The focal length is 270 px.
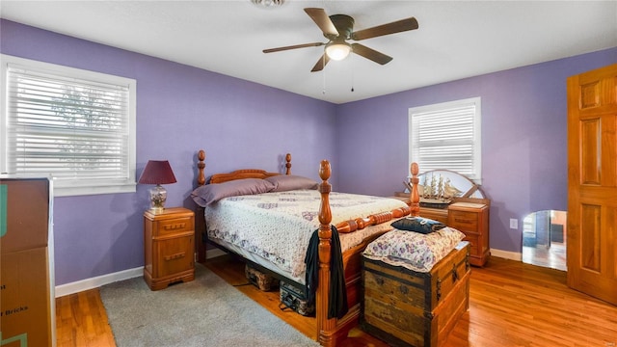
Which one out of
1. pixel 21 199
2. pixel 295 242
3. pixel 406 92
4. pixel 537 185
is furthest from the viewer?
pixel 406 92

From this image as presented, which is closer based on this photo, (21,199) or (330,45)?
(21,199)

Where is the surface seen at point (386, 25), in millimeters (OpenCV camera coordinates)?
(566, -1078, 1974)

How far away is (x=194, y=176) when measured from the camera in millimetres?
3500

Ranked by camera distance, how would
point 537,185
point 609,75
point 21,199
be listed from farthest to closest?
point 537,185 → point 609,75 → point 21,199

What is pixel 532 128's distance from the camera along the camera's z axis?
11.0 feet

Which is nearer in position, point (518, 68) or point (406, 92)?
point (518, 68)

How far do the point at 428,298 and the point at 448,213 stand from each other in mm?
2067

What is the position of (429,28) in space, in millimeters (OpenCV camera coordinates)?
(1110, -1331, 2484)

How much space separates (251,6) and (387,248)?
215cm

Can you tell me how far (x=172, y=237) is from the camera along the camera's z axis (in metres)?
2.77

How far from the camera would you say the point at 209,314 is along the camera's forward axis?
227cm

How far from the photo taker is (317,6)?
2.13m

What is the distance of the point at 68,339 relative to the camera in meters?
1.94

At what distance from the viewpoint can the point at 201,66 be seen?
3436 millimetres

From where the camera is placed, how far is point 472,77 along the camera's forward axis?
12.4 ft

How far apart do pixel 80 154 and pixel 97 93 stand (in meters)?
0.65

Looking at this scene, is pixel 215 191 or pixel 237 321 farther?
pixel 215 191

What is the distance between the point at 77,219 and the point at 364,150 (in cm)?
419

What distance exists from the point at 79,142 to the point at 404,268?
126 inches

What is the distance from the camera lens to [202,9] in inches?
86.5

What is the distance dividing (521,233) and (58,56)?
5.50 meters

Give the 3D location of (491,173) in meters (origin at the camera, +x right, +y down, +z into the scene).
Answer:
(2.47, 0.01, 3.66)
